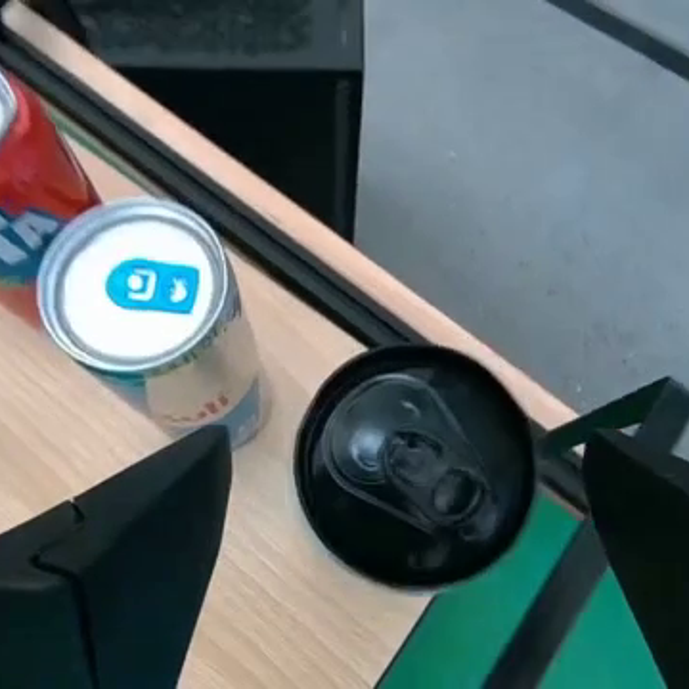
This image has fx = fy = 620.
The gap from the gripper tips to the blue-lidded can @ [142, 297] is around 0.10 metres.
